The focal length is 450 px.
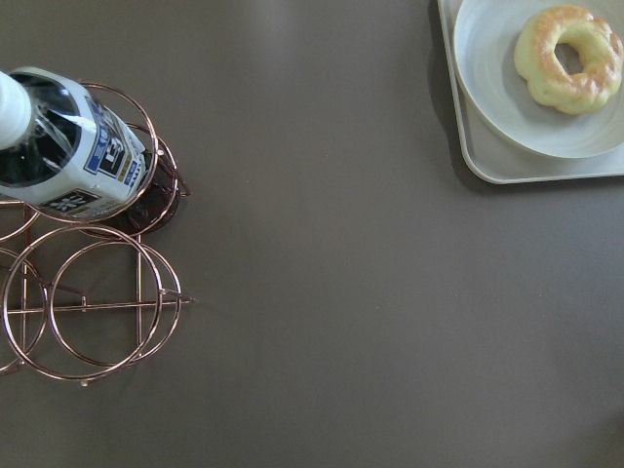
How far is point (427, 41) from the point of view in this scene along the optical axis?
428 millimetres

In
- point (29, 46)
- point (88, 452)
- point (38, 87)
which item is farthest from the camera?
point (29, 46)

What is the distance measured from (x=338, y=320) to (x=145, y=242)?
0.171m

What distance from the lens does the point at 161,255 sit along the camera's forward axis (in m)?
0.336

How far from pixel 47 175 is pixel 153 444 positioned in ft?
0.784

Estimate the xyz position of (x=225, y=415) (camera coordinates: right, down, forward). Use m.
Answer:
(-0.068, 0.141, 0.356)

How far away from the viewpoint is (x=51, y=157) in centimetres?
19.2

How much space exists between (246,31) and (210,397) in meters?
0.316

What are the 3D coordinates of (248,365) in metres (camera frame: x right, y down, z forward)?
(-0.052, 0.103, 0.364)

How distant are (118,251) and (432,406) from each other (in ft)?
0.941

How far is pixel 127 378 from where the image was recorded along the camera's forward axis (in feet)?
1.156

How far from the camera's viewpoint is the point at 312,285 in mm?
380

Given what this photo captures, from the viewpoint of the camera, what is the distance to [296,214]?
38.8cm

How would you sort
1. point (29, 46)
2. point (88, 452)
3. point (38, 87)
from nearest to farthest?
point (38, 87) < point (88, 452) < point (29, 46)

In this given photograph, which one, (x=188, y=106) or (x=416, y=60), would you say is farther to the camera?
(x=416, y=60)

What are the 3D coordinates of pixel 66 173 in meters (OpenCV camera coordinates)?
(-0.108, -0.028, 0.199)

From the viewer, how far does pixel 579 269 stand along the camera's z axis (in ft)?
1.341

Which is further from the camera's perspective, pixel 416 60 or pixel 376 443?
pixel 416 60

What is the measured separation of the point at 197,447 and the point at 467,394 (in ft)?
0.730

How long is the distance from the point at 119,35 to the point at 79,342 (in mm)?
262

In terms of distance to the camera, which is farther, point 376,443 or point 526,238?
point 526,238

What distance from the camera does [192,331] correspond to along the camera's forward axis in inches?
14.30

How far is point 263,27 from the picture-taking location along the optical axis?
41.1cm
